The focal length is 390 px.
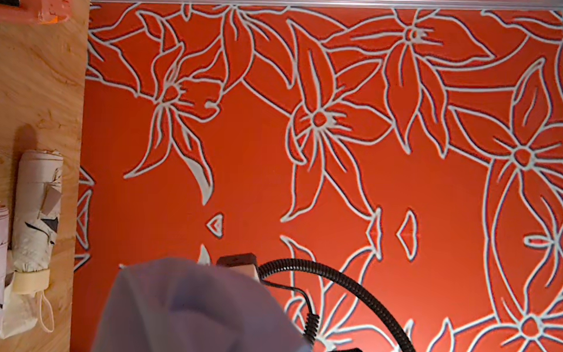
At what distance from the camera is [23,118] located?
435 mm

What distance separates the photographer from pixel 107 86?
75.0cm

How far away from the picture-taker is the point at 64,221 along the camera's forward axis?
59.5 centimetres

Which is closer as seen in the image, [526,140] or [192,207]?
[192,207]

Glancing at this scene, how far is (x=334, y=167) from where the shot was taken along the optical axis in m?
0.822

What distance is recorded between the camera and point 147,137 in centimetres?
76.1

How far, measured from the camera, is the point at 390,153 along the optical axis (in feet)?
2.761

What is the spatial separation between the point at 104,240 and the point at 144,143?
199 millimetres

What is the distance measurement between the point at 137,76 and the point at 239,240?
374mm

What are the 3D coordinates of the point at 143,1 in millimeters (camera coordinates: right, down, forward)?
(-288, -342, 765)

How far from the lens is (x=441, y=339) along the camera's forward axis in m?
0.841

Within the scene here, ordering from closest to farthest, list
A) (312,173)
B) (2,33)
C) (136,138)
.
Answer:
1. (2,33)
2. (136,138)
3. (312,173)

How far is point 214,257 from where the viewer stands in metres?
0.776

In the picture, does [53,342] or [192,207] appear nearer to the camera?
[53,342]

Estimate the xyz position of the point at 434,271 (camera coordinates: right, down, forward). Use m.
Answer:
(0.273, 0.165, 0.844)

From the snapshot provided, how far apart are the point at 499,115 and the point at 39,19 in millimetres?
839

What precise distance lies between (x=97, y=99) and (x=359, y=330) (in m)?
0.666
